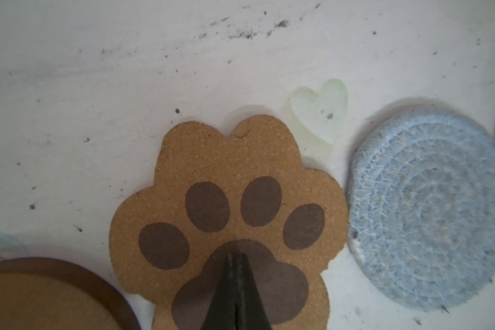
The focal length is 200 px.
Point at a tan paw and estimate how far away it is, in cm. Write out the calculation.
Position in the image: (221, 167)
Edge pixels: (110, 225), (347, 225)
Size in pixels = 347 − 110 = 237 px
Actual size ≈ 11.8 cm
Depth = focal length × actual size / size in pixels = 200 × 11.8 / 237 = 10.0 cm
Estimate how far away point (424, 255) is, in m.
0.112
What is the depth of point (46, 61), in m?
0.093
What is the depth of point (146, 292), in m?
0.094
